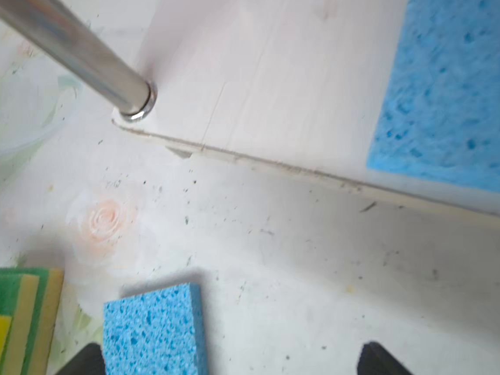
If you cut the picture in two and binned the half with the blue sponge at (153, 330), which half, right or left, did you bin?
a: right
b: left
b
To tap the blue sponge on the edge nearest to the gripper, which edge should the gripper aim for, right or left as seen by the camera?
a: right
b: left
a
